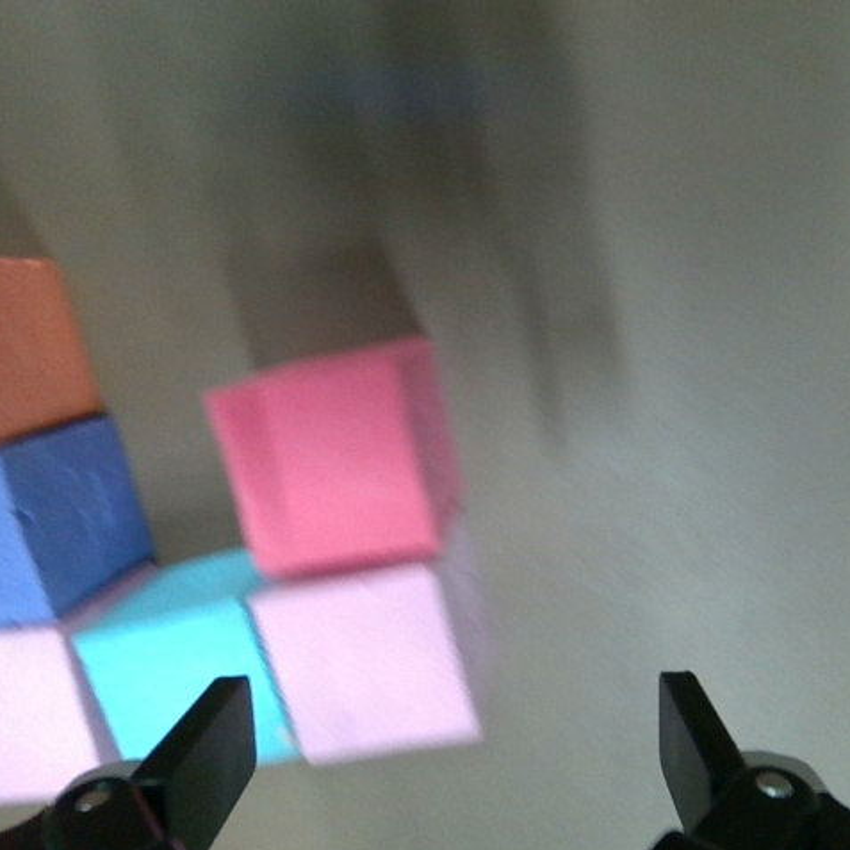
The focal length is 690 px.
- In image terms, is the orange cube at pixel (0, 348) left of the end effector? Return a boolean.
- True
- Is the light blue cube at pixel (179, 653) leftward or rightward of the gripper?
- Left.
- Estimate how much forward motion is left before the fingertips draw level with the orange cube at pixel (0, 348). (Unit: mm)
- Around 72 mm.
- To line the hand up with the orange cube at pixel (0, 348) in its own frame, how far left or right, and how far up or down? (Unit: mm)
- Left 154 mm, then up 79 mm.
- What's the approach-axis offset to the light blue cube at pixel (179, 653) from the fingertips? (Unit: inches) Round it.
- Around 2 in.
